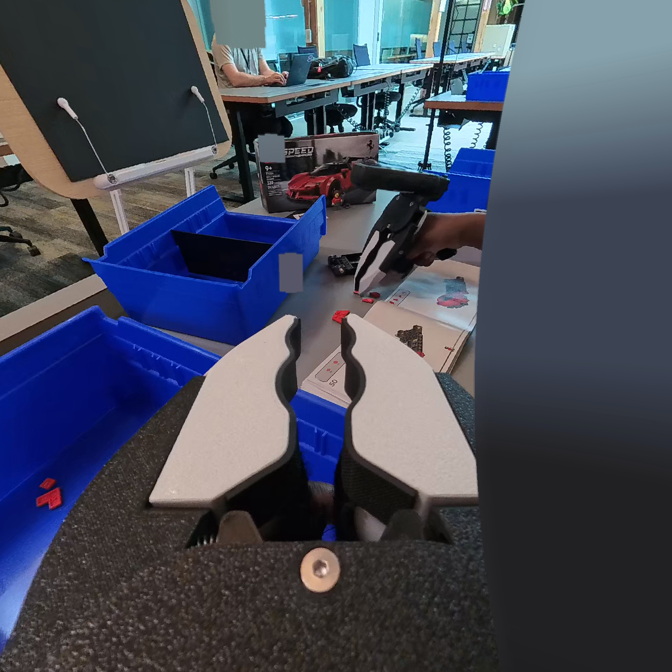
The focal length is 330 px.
**Question:** Quick one: the spot at (451,403) nearer the lens than the spot at (113,130)?
**Answer:** Yep.

**Question:** Please identify which of the spot at (263,188) and the spot at (121,168) is nearest the camera.
**Answer:** The spot at (121,168), I think.

**Question:** The spot at (57,38) is how far from the spot at (49,252)?
**Answer:** Best guess: 2.420 m.

